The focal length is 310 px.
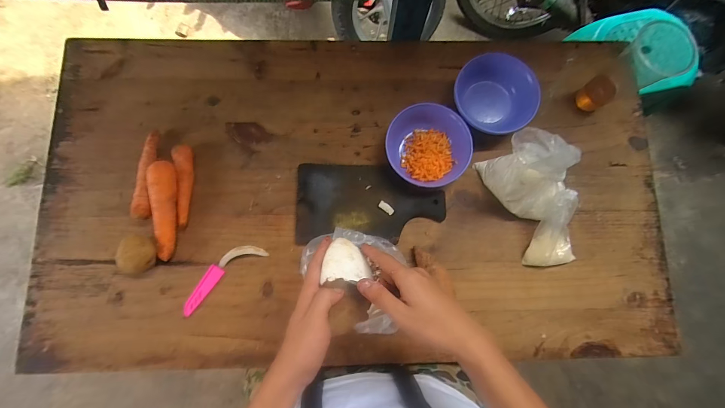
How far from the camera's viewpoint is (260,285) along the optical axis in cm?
54.1

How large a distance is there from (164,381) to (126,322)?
1.09m

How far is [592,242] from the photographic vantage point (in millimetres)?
591

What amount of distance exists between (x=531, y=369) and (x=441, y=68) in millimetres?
1386

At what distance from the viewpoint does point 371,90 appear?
0.62 meters

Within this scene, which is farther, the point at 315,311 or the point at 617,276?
the point at 617,276

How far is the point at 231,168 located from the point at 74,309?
13.77 inches

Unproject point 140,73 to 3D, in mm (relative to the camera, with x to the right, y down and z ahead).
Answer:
(-434, -254, 612)

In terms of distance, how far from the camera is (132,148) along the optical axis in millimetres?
579

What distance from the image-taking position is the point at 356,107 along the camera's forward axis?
2.013ft

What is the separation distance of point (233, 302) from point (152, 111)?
0.39 metres

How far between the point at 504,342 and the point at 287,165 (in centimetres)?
49.4

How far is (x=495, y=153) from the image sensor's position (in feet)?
1.96

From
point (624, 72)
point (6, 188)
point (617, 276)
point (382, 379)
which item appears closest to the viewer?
point (382, 379)

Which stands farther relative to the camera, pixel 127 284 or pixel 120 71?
pixel 120 71

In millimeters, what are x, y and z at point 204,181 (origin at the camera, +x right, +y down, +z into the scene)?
(-288, -41, 570)

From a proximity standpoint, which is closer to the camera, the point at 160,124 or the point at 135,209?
the point at 135,209

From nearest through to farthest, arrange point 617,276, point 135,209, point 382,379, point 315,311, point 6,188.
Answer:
point 315,311
point 382,379
point 135,209
point 617,276
point 6,188

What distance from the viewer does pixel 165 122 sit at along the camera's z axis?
1.936 feet

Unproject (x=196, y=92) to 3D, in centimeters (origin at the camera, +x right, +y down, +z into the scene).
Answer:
(-32.1, -21.5, 60.6)

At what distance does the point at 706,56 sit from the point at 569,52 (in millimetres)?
1823

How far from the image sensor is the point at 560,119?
65.9cm

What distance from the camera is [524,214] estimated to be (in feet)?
1.84
